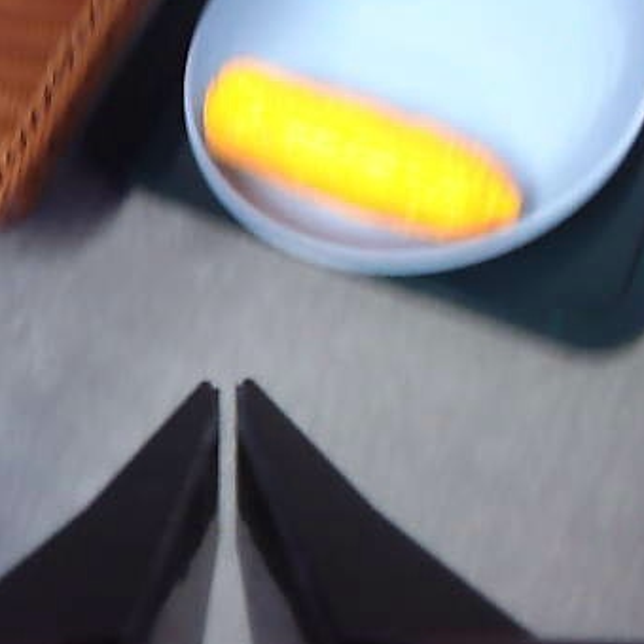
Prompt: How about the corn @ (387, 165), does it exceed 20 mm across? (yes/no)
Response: yes

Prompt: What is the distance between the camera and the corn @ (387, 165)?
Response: It's roughly 13.0 in from the lens.

